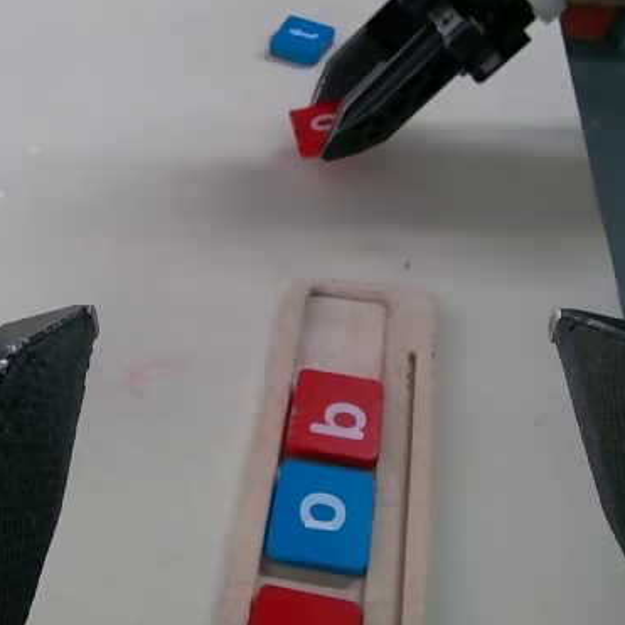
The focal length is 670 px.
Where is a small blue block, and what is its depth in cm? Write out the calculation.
Location: (322, 504)
Edge pixels: (314, 568), (330, 466)
Span in the image = sqrt((330 - 314)**2 + (568 - 466)**2) = 103 px
Real span ~ 3.1 cm
Distance = focal length * real span / span in the image = 670 * 3.1 / 103 = 20.2 cm
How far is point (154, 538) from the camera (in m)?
0.21
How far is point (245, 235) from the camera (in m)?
0.29
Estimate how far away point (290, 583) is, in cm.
19.8
